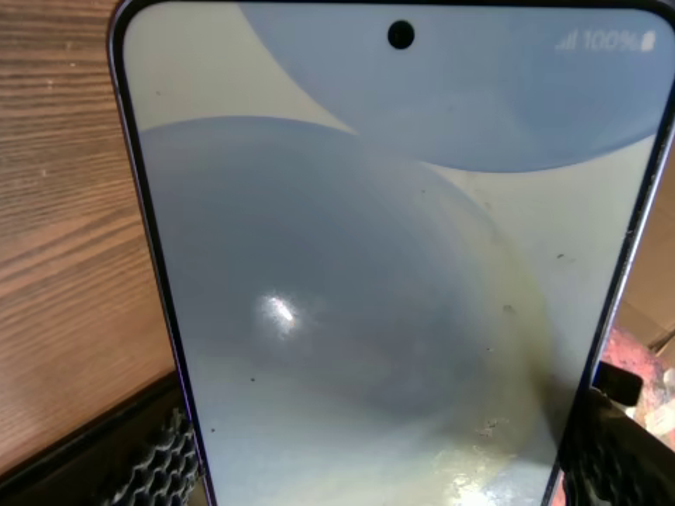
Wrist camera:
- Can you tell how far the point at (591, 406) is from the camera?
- About 8.1 centimeters
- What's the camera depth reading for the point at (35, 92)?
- About 15.7 centimeters
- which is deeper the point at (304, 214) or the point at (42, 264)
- The point at (42, 264)
